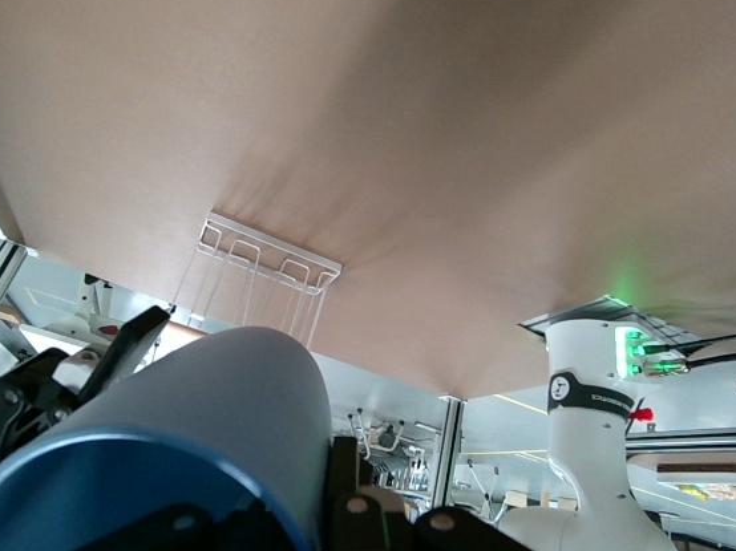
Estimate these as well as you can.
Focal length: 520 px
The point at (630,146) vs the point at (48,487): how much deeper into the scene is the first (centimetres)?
34.5 cm.
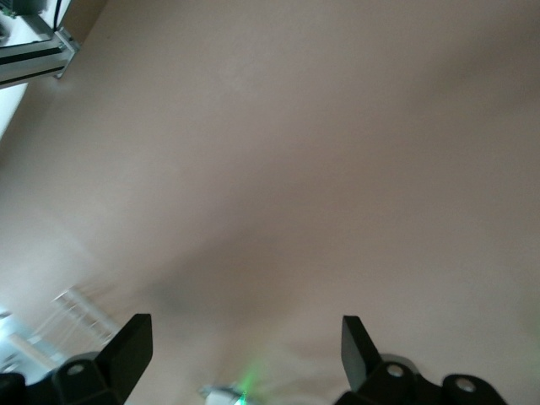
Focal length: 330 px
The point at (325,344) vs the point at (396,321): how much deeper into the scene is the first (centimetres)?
11.8 cm.
